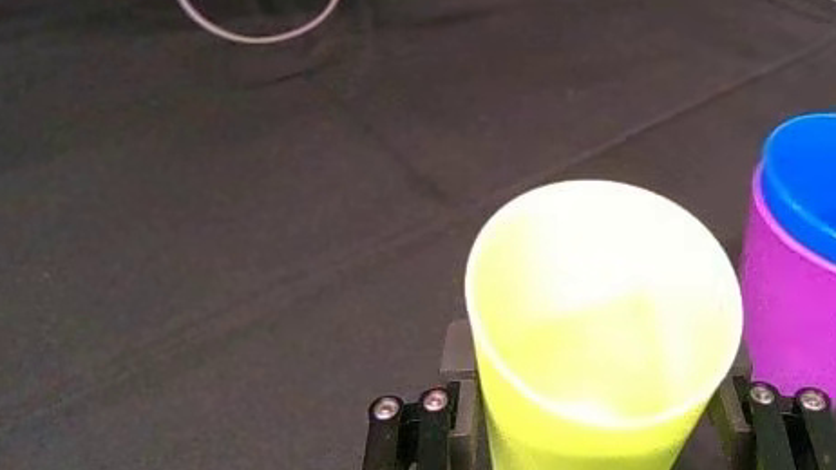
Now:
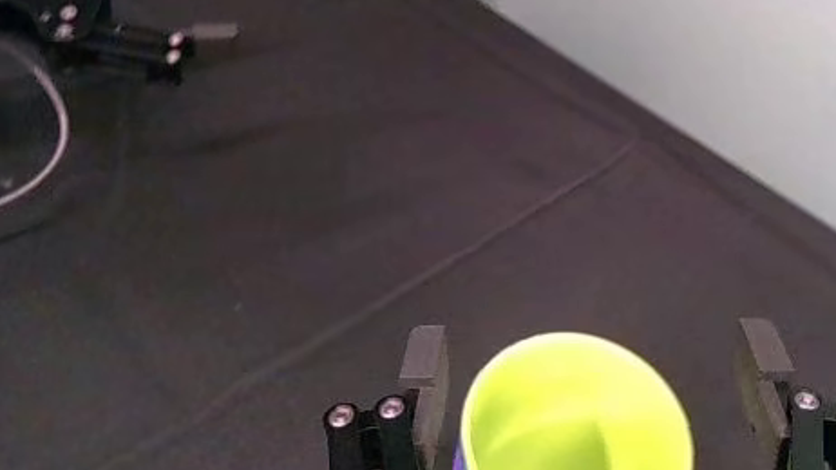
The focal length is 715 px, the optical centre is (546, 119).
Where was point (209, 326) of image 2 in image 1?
[464, 149]
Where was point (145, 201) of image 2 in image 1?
[394, 57]
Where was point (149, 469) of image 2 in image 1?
[434, 245]
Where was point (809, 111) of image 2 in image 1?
out of view
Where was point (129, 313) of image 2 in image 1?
[395, 135]
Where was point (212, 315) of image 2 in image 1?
[466, 141]
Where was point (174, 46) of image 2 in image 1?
out of view
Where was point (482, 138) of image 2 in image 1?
[686, 23]
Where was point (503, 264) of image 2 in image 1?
[724, 120]
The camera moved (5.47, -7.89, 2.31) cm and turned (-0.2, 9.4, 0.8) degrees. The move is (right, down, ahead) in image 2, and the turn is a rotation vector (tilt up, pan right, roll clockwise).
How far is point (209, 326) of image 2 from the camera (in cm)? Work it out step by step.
In image 1: (464, 149)
Lens distortion: small
With the camera's turn undone = (464, 149) rotated by (0.2, -9.4, -0.8) degrees = (342, 149)
Disparity in y = 149 − 326 = -177 px
Pixels from centre = 149 − 119 = 30 px
Depth = (focal length × move down − pixels from centre × move ahead) / disparity = (715 × (-7.89) − 30 × 2.31) / (-177) = (-5641.35 − 69.3) / (-177) = -5710.65 / (-177) = 32.3 cm
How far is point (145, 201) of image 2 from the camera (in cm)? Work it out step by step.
In image 1: (394, 57)
Lens distortion: small
With the camera's turn undone = (394, 57) rotated by (0.2, -9.4, -0.8) degrees = (265, 54)
Disparity in y = 54 − 201 = -147 px
Pixels from centre = 54 − 119 = -65 px
Depth = (focal length × move down − pixels from centre × move ahead) / disparity = (715 × (-7.89) − (-65) × 2.31) / (-147) = (-5641.35 − (-150.15)) / (-147) = -5491.2 / (-147) = 37.4 cm
